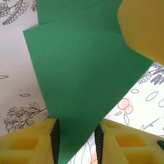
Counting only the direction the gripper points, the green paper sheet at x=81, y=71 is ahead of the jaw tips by 1.5 cm.
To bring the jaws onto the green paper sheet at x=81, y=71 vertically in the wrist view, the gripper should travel 2.8 cm up.
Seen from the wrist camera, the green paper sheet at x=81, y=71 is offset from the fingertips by 0.2 cm right.
